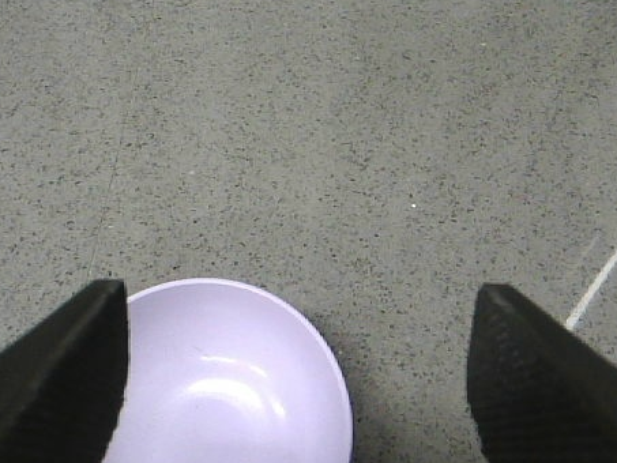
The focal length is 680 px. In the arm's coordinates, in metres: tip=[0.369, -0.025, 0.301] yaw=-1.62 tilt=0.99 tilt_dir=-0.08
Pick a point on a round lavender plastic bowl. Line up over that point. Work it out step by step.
Round lavender plastic bowl: pixel (225, 409)
Where the gripper would land: below the picture
Gap right in the picture ≈ -0.021 m
Gap up in the picture ≈ 0.050 m
Picture right, in the arm's axes = (cos(yaw), sin(yaw)) = (cos(-1.62), sin(-1.62)) = (-0.049, -0.999)
Picture up, in the arm's axes = (-sin(yaw), cos(yaw)) = (0.999, -0.049)
Move = gap right × picture right + gap up × picture up = -0.021 × (-0.049, -0.999) + 0.050 × (0.999, -0.049) = (0.051, 0.019) m
Goal = tip + move = (0.369, -0.025) + (0.051, 0.019) = (0.420, -0.006) m
Length of the move = √(0.051² + 0.019²) = 0.054 m
Lined up already (within 0.02 m)? 0.054 ≥ 0.02, so no
